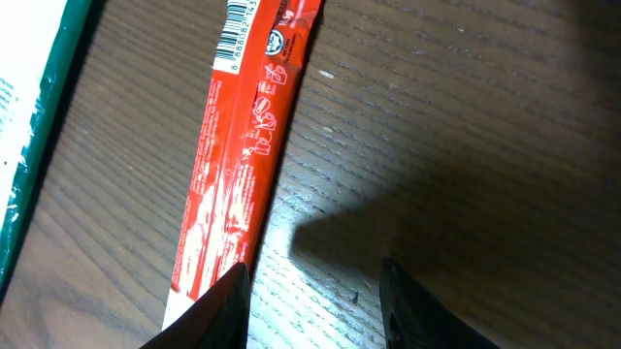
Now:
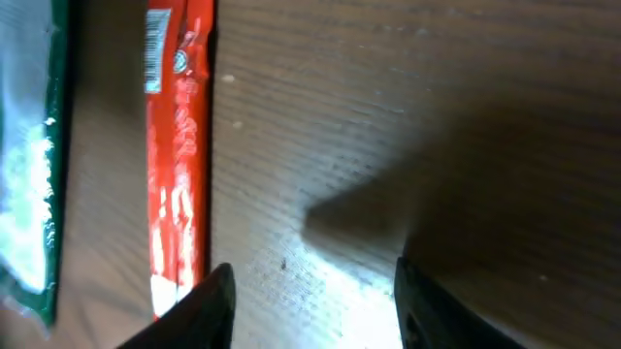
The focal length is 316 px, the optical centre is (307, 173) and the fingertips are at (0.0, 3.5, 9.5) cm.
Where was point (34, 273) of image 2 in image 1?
out of view
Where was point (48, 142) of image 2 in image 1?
[36, 105]
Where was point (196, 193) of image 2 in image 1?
[257, 203]
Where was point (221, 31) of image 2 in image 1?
[326, 17]
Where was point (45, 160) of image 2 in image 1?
[28, 125]
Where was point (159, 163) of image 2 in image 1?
[213, 159]
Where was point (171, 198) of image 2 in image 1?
[220, 202]
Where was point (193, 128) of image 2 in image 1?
[271, 126]
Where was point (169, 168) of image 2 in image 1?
[226, 167]
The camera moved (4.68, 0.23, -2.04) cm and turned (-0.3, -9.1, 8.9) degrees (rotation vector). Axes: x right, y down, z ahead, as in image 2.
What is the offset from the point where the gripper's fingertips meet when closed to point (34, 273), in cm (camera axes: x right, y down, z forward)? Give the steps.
In image 1: out of view, so can't triangulate
Depth by eye ≈ 21.1 cm
Right of the camera ≈ -18.5 cm
Down from the camera ≈ 6.8 cm
From the fingertips = (right, down, depth) − fingertips = (-18.5, 6.8, 21.1) − (0.0, 3.5, 9.5) = (-18.5, 3.3, 11.6) cm
If I closed now, would that point be between the fingertips? no
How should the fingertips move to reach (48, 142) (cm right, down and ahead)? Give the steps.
In image 1: (36, 105)
Lens distortion: small
Corrected for the turn = (36, 105) rotated by (0.3, 9.1, -8.9) degrees = (107, 145)
Disparity in x = 107 − 48 = 59 px
Pixels from centre = 107 − 307 = -200 px
Depth = (focal length × move right − pixels from centre × move ahead) / disparity = (316 × 4.68 − (-200) × (-2.04)) / 59 = (1478.88 − 408) / 59 = 1070.88 / 59 = 18.2 cm
Right of the camera ≈ -15.2 cm
Down from the camera ≈ -1.8 cm
From the fingertips = (right, down, depth) − fingertips = (-15.2, -1.8, 18.2) − (0.0, 3.5, 9.5) = (-15.2, -5.3, 8.7) cm
If I closed now, would that point be between the fingertips? no
